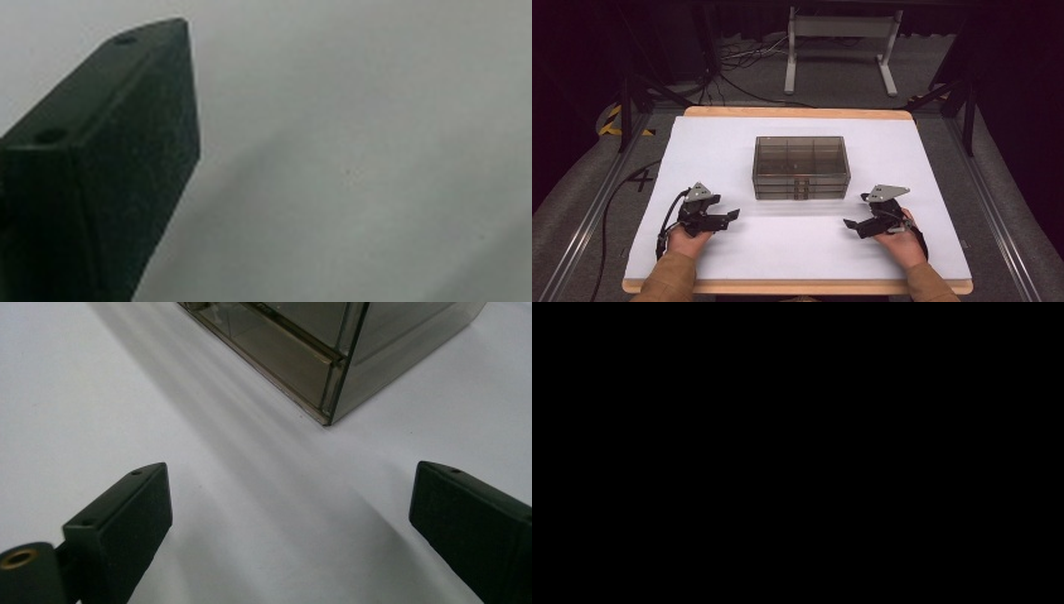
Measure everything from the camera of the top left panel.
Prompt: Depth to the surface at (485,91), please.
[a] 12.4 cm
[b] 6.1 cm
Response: [a]

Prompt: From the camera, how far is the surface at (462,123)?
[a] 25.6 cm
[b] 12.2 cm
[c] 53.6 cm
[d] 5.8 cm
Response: [b]

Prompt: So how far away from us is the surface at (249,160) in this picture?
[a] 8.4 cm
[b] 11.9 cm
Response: [b]

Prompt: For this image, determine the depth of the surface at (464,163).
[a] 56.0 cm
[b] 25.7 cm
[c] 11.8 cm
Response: [c]

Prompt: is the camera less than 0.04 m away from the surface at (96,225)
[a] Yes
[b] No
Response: [b]

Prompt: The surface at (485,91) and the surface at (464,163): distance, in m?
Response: 0.017 m.

